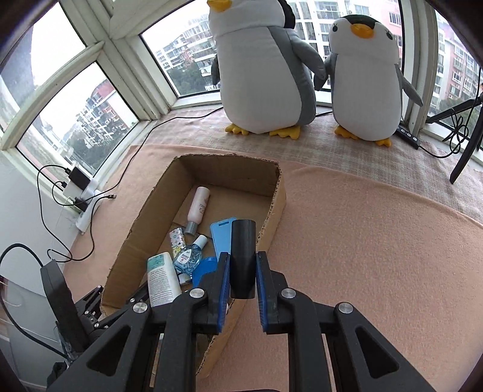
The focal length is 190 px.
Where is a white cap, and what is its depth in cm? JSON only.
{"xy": [202, 240], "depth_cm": 23.3}
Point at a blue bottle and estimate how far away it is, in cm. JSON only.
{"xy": [187, 260], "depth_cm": 21.0}
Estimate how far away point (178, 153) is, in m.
0.375
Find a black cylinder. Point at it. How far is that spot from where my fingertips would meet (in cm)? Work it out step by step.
Where the fingertips would meet: at (244, 260), depth ≈ 12.9 cm
Black cylinder: at (244, 229), depth ≈ 12.0 cm
Ahead = object depth − fingertip depth = 12.0 − 12.9 = -0.9 cm
Right of the fingertips ≈ 0.0 cm
Down from the fingertips ≈ -2.4 cm
Distance = √(ahead² + right² + down²) = √((-0.9)² + 0.0² + (-2.4)²) = 2.6 cm
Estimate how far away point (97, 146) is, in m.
0.438
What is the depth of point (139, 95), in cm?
45.2
